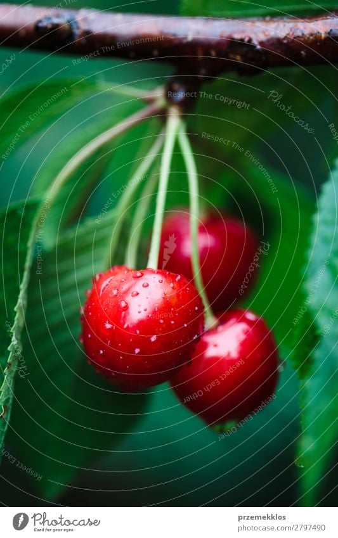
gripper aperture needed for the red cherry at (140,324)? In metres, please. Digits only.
0.021

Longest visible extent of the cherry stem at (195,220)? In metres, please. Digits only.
0.039

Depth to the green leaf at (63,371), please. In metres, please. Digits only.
0.189

